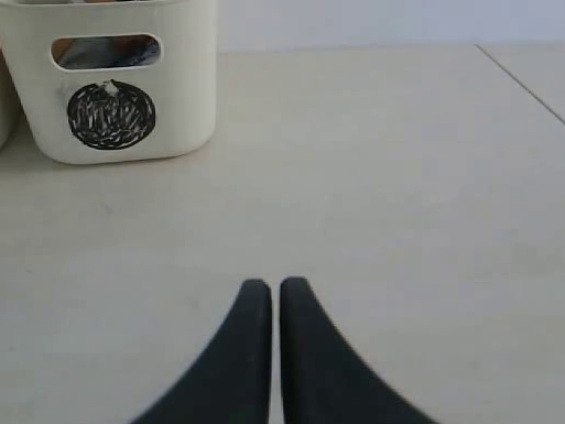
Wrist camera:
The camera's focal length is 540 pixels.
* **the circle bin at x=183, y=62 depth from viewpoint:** 414 mm.
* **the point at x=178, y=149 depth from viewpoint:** 468 mm.
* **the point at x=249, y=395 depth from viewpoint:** 76 mm.
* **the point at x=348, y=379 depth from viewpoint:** 79 mm.
